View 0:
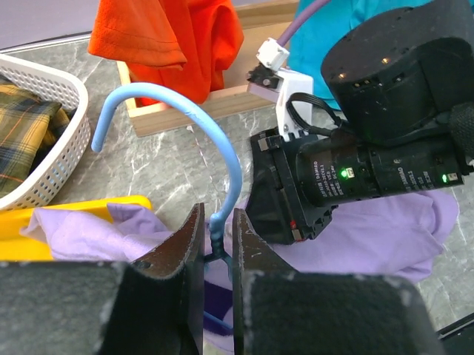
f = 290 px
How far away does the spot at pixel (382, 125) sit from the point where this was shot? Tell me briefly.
The depth is 16.5 centimetres.
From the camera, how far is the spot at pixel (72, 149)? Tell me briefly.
Roughly 40.5 centimetres from the viewpoint.
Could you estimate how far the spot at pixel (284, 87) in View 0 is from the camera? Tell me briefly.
23.9 centimetres.
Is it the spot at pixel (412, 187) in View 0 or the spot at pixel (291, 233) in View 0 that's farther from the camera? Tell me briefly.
That would be the spot at pixel (291, 233) in View 0.
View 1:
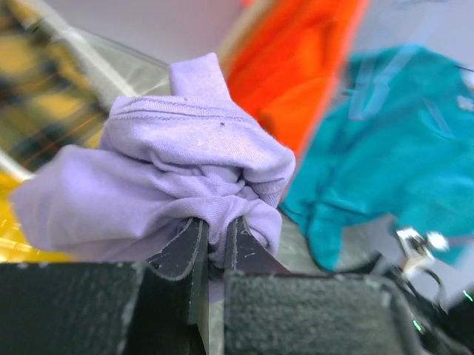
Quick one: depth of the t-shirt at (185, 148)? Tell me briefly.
Roughly 12.6 centimetres from the viewpoint.
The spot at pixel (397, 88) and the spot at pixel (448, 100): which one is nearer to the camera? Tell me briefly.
the spot at pixel (448, 100)
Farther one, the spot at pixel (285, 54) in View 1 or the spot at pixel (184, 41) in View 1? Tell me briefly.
That would be the spot at pixel (184, 41) in View 1.
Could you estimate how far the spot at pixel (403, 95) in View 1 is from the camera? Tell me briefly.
The camera is 67.3 centimetres from the spot at pixel (403, 95) in View 1.
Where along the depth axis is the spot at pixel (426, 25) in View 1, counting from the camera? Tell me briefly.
The camera is 68.3 centimetres from the spot at pixel (426, 25) in View 1.
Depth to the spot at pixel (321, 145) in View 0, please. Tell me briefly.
Looks like 22.9 centimetres.
